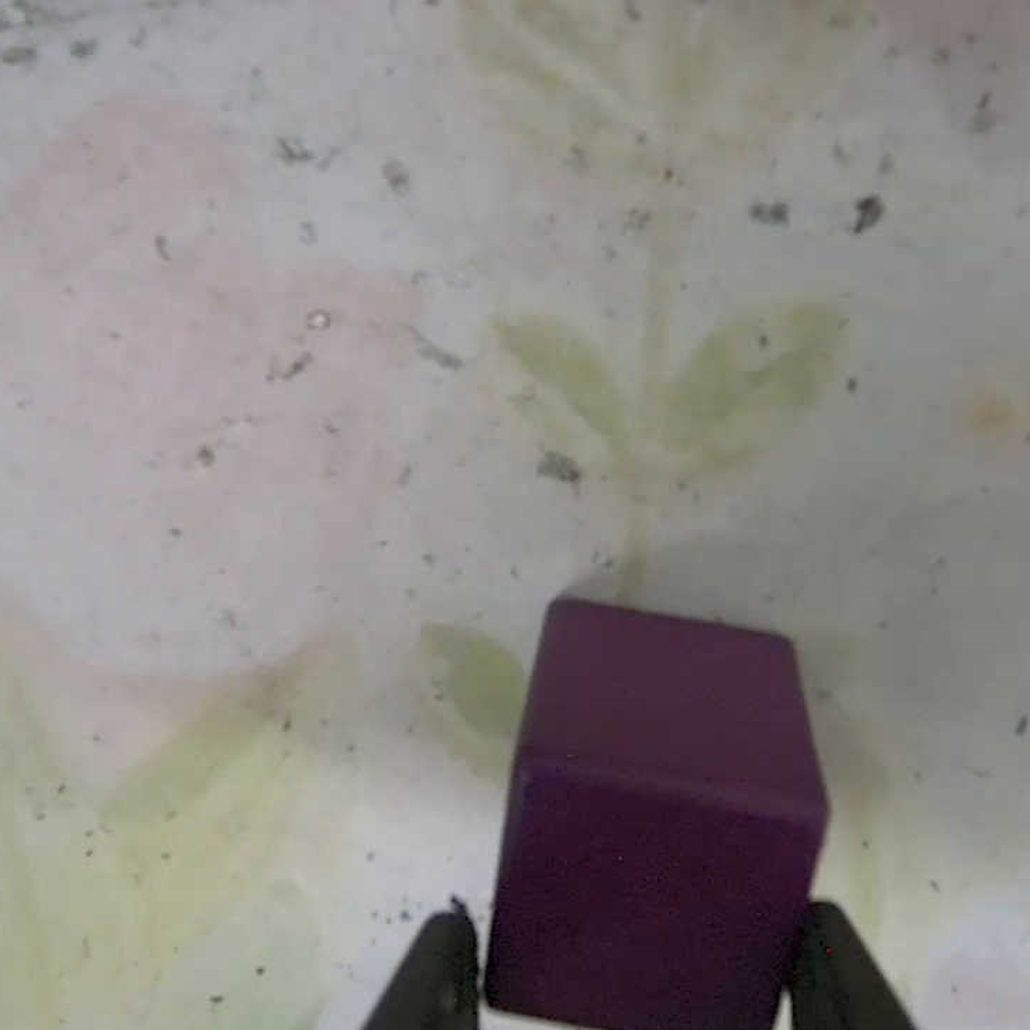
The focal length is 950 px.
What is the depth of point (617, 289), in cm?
10.3
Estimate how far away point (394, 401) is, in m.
0.108
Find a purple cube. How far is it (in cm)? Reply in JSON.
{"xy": [668, 812], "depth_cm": 8.7}
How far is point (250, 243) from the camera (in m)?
0.103
